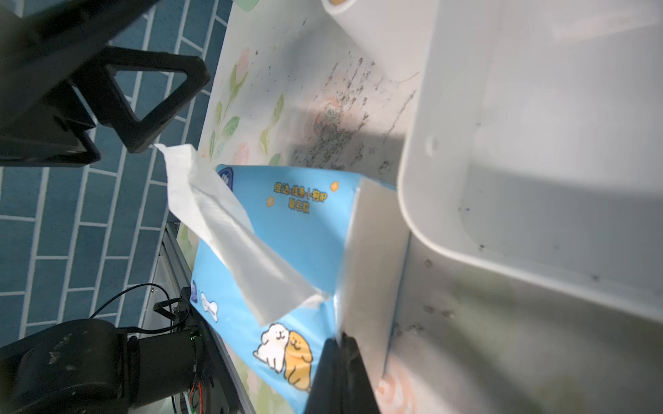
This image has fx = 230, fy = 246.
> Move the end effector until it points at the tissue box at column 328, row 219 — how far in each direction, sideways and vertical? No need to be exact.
Left: 0.00 metres; up: 0.04 metres
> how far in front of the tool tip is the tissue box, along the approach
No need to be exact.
0.03 metres
